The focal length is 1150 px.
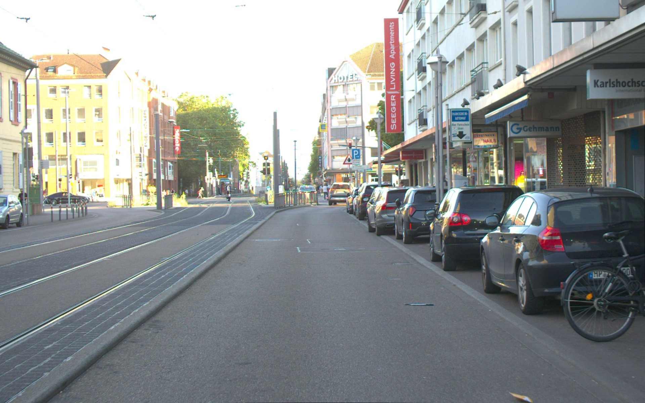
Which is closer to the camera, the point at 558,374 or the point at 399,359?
the point at 558,374

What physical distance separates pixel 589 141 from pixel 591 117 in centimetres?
430

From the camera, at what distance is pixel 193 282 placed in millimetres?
17634

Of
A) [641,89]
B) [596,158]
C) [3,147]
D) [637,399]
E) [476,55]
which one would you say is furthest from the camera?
[3,147]

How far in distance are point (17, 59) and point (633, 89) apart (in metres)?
48.9

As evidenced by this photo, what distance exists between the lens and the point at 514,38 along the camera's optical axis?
122 feet

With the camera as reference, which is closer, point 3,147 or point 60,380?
point 60,380

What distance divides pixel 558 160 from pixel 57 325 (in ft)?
66.1

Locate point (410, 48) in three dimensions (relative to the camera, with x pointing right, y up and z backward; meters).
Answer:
(5.92, 9.75, -75.82)

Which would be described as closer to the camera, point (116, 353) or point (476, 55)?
point (116, 353)

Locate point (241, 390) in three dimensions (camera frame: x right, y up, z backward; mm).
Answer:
(-591, -1440, -8627)

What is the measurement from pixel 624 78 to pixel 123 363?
40.8ft

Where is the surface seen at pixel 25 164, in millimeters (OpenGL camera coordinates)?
(-16929, 1896, -66067)

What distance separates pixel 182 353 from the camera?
10.6 m

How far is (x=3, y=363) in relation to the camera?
377 inches

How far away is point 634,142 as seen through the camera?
2358 cm

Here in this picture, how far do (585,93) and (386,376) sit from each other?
16180 millimetres

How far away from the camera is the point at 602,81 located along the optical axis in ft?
64.8

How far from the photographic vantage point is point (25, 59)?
209ft

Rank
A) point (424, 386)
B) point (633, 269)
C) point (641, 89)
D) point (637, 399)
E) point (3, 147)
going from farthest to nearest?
point (3, 147) → point (641, 89) → point (633, 269) → point (424, 386) → point (637, 399)

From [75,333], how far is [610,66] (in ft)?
38.2

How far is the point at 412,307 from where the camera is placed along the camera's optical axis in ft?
47.7

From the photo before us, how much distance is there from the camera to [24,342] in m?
11.2
